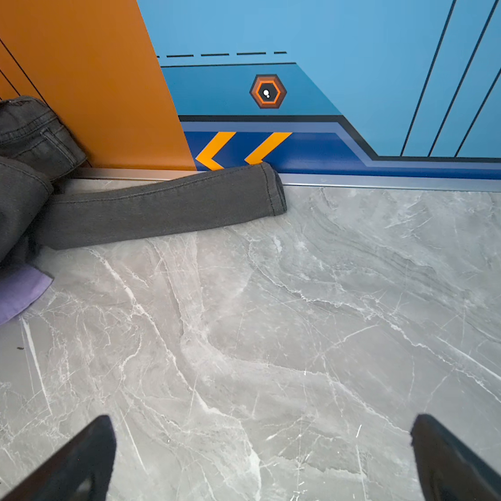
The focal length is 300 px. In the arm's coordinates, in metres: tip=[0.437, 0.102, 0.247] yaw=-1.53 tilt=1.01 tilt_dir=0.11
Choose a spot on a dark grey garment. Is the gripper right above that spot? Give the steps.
Dark grey garment: at (215, 199)
Going straight down, the gripper lands at: (287, 444)
Gap right in the image ≈ -0.089 m
Gap up in the image ≈ 0.289 m
Image right, in the arm's axes = (cos(yaw), sin(yaw)) = (cos(-1.53), sin(-1.53)) = (0.041, -0.999)
Image up, in the arm's axes = (-sin(yaw), cos(yaw)) = (0.999, 0.041)
Move = gap right * image right + gap up * image up = -0.089 * (0.041, -0.999) + 0.289 * (0.999, 0.041) = (0.285, 0.101) m
Goal = tip + move = (0.437, 0.102) + (0.285, 0.101) = (0.722, 0.203) m
Length of the move = sqrt(0.285^2 + 0.101^2) = 0.302 m
Lined up (within 0.02 m)? 0.302 >= 0.02, so no
